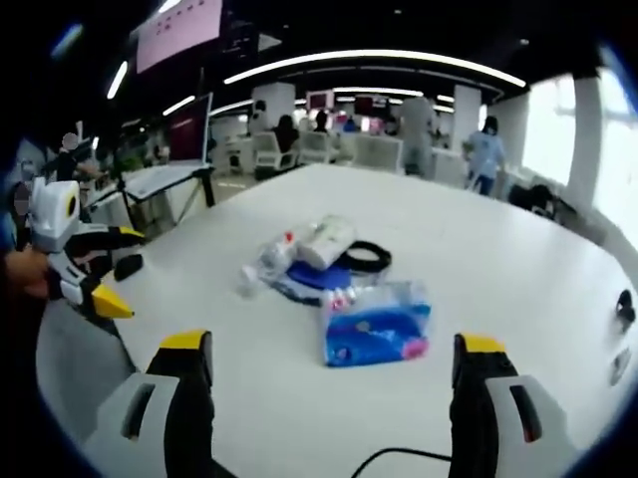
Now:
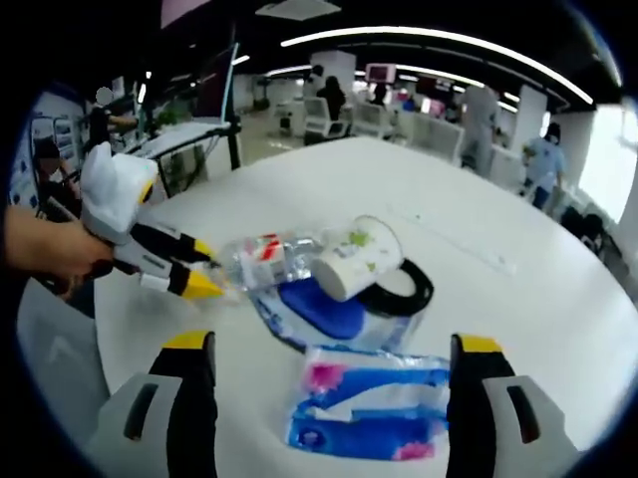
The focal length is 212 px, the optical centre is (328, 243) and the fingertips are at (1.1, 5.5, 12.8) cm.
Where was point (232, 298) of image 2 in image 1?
[256, 287]
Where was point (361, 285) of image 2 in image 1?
[333, 255]
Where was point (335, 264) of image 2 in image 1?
[311, 245]
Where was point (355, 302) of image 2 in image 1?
[339, 270]
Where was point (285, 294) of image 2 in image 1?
[291, 273]
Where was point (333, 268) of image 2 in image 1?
[310, 248]
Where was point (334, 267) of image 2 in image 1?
[311, 247]
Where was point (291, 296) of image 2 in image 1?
[295, 274]
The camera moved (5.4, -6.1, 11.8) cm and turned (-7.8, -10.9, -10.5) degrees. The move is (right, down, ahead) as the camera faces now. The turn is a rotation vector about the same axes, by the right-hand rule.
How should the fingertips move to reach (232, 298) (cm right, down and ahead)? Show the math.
Same point in image 1: (256, 287)
Lens distortion: small
Corrected for the turn = (256, 287) rotated by (7.8, 10.9, 10.5) degrees = (296, 247)
Shift in x = 296 - 232 = 64 px
Pixels from centre = 296 - 328 = -32 px
Depth = (focal length * move right - pixels from centre * move ahead) / shift = (212 * 5.4 - (-32) * 11.8) / 64 = (1144.8 - (-377.6)) / 64 = 1522.4 / 64 = 23.8 cm
Right of the camera ~ -12.0 cm
Down from the camera ~ 6.9 cm
Offset = (right, down, depth) - fingertips = (-12.0, 6.9, 23.8) - (1.1, 5.5, 12.8) = (-13.1, 1.4, 11.0) cm
Between the fingers? no
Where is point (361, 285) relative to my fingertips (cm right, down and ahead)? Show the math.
Same point in image 1: (333, 255)
Lens distortion: small
Corrected for the turn = (333, 255) rotated by (7.8, 10.9, 10.5) degrees = (374, 231)
Shift in y = 231 - 285 = -54 px
Pixels from centre = 231 - 243 = -12 px
Depth = (focal length * move down - pixels from centre * move ahead) / shift = (212 * (-6.1) - (-12) * 11.8) / (-54) = (-1293.2 - (-141.6)) / (-54) = -1151.6 / (-54) = 21.3 cm
Right of the camera = (x - centre x) * depth / focal length = (361 - 328) * 21.3 / 212 = 3.3 cm
Down from the camera = (y - centre y) * depth / focal length = (285 - 243) * 21.3 / 212 = 4.2 cm
Offset = (right, down, depth) - fingertips = (3.3, 4.2, 21.3) - (1.1, 5.5, 12.8) = (2.2, -1.3, 8.5) cm
Between the fingers? no
